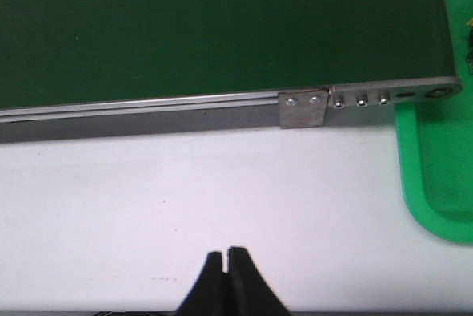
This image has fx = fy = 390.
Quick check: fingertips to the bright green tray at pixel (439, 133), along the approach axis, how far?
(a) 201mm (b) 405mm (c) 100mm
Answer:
(a) 201mm
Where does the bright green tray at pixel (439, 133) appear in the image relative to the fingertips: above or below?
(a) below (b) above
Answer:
(b) above
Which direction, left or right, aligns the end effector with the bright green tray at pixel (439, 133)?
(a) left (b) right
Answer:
(b) right
